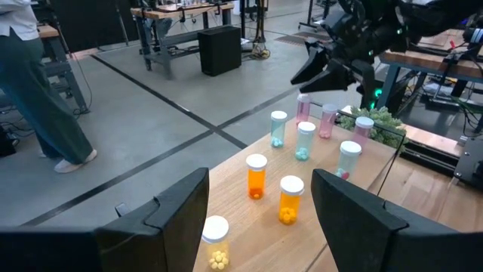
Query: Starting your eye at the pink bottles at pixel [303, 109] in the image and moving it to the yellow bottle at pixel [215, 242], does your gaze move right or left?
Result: left
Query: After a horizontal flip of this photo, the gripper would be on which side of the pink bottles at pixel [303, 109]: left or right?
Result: right
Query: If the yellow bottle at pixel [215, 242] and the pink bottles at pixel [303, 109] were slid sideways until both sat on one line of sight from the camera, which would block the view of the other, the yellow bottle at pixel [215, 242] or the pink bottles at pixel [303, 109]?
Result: the yellow bottle
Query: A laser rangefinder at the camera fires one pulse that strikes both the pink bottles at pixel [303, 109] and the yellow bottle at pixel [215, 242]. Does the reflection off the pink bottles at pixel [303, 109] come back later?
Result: yes
